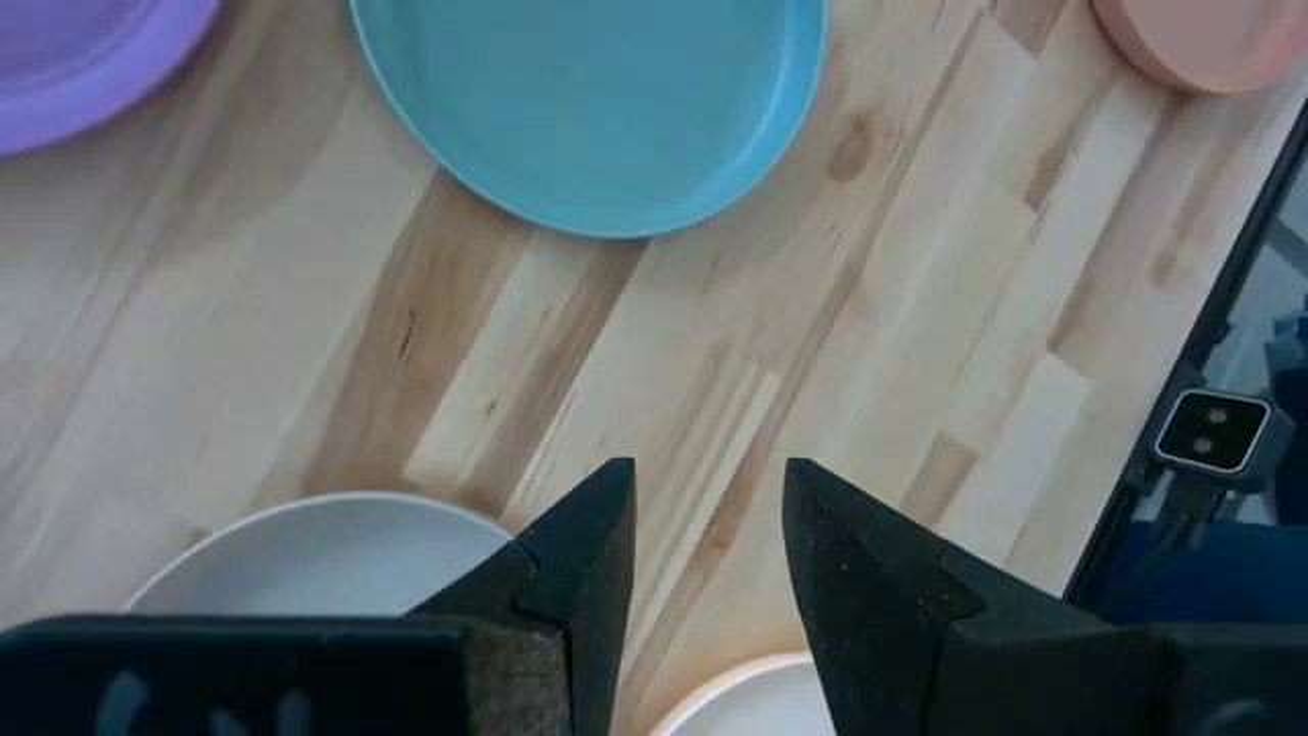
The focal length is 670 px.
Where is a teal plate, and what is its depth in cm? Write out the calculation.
Location: (610, 111)
Endpoints: (405, 118), (802, 118)
Apparent size = 802 − 405 = 397 px
Physical size ≈ 16.0 cm
Depth = focal length × physical size / apparent size = 670 × 16.0 / 397 = 27.0 cm
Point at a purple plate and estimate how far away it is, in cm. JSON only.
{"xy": [88, 50], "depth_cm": 21.7}
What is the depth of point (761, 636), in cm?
32.5
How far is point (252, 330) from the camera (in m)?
0.24
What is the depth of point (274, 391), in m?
0.25
